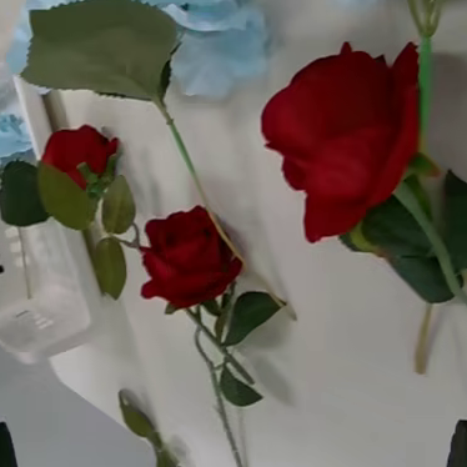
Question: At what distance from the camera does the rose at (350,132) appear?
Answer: 7.8 inches

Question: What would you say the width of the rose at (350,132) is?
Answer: 2.5 inches

